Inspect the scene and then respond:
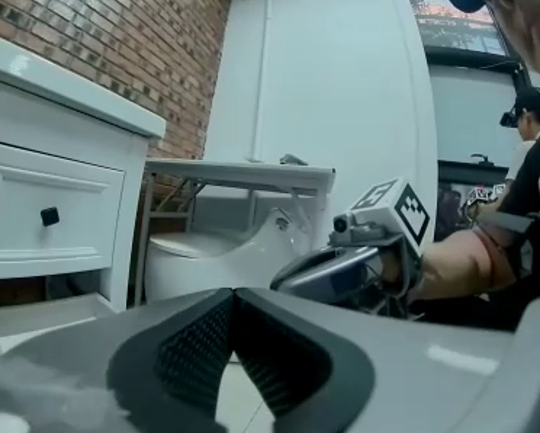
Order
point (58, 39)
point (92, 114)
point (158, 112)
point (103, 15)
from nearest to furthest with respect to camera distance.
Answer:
point (92, 114) < point (58, 39) < point (103, 15) < point (158, 112)

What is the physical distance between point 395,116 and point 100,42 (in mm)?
1538

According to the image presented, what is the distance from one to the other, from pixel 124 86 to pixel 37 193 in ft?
2.596

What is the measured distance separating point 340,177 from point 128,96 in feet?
3.863

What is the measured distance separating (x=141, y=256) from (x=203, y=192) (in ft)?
2.047

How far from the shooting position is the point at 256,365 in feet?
0.336

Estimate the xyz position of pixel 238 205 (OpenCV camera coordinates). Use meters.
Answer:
(-0.187, -0.064, 1.326)

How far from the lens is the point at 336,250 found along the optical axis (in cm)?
24.5

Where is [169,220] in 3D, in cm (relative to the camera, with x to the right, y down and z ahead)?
(-53.4, 3.2, 109.6)

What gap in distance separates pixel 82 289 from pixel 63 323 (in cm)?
11.5

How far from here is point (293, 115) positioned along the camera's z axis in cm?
129.3

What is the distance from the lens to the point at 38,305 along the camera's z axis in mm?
295

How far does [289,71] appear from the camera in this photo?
1300 mm

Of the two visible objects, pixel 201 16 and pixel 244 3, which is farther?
pixel 244 3

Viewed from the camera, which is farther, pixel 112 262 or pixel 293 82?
pixel 293 82

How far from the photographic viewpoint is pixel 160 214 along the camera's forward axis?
0.977 m

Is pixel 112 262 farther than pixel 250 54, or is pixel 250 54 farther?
pixel 250 54

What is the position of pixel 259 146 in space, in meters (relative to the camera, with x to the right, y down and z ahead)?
(-0.061, -0.447, 1.351)

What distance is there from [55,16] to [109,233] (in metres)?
0.852

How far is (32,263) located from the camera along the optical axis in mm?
247

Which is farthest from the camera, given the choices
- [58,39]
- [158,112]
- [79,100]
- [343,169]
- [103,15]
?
[343,169]

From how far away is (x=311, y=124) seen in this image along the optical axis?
126.3cm

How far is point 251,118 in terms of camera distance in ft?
4.506
